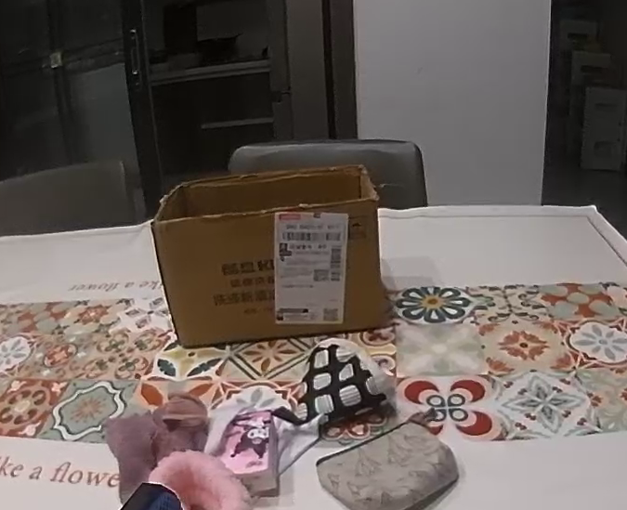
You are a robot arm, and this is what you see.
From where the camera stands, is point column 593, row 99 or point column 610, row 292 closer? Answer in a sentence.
Looking at point column 593, row 99 and point column 610, row 292, what sits nearer the lens is point column 610, row 292.
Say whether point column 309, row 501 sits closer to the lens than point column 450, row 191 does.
Yes.
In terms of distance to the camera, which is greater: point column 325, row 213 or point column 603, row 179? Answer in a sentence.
For point column 325, row 213 versus point column 603, row 179, the deeper object is point column 603, row 179.
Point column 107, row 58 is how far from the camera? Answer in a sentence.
Measured from the camera, point column 107, row 58 is 1.85 m away.
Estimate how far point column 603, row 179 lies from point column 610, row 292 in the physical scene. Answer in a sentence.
distance from point column 610, row 292 to point column 603, row 179 is roughly 3.14 m
